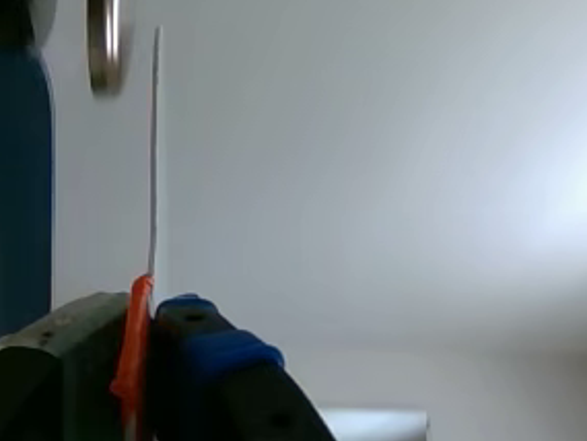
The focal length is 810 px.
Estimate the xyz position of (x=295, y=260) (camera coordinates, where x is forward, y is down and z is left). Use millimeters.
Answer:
(2270, 115, -4)

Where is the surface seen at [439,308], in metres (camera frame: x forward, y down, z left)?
(2.583, 0.280, -0.459)

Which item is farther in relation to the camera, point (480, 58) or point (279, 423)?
point (480, 58)

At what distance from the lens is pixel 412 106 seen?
1.634 m

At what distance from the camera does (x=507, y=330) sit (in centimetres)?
276.4

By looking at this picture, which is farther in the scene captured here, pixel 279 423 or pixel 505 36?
pixel 505 36

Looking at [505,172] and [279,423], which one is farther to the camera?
[505,172]

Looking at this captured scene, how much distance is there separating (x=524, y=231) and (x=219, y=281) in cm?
87.0

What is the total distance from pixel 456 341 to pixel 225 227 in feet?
3.754

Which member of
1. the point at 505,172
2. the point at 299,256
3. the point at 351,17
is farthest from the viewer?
the point at 299,256

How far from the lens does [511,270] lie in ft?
7.678

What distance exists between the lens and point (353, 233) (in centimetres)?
212.7

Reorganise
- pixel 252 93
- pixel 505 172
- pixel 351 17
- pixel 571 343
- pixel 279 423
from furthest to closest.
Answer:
pixel 571 343 → pixel 505 172 → pixel 252 93 → pixel 351 17 → pixel 279 423

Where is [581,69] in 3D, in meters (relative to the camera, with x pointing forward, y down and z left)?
(1.541, -0.271, -0.520)

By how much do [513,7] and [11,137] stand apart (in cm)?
102.6

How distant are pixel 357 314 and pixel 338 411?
41.4 cm

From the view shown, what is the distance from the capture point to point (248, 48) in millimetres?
1458

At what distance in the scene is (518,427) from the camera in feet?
9.446

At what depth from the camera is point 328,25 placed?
1.415 m

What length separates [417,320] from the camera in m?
2.677

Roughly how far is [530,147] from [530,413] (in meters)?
1.454

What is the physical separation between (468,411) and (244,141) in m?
1.602

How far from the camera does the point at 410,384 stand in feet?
9.521
